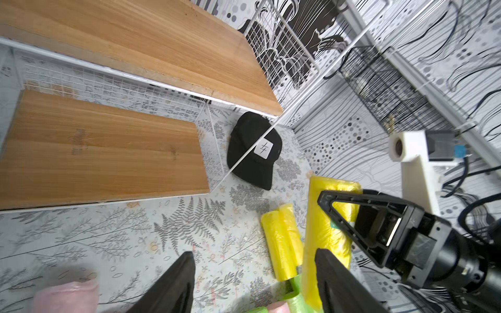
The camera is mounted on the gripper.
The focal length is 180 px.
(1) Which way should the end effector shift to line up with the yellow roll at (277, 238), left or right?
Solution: right
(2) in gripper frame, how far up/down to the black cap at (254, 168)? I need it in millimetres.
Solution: down: 169 mm
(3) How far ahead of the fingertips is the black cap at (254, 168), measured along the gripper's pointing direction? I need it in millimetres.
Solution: 378 mm
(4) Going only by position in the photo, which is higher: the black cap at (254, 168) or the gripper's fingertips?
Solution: the black cap at (254, 168)
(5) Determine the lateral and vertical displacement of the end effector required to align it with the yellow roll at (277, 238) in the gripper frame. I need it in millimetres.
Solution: right: 55 mm and down: 252 mm
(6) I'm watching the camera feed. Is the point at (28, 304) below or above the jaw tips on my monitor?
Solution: below
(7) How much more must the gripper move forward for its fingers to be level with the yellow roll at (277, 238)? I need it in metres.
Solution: 0.222 m
